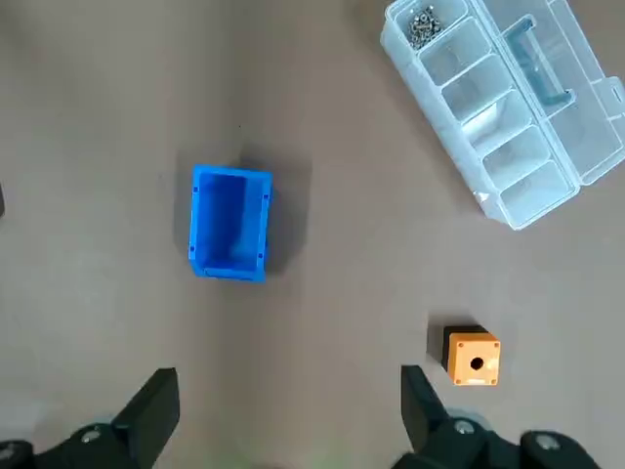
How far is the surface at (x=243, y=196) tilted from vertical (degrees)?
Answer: 89
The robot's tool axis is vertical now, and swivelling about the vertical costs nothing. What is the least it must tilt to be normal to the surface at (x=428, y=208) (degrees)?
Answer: 0
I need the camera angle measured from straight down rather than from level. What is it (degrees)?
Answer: 9
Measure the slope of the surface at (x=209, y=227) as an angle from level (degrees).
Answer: 80
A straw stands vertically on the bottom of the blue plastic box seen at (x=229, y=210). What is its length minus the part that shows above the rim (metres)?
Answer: 0.076
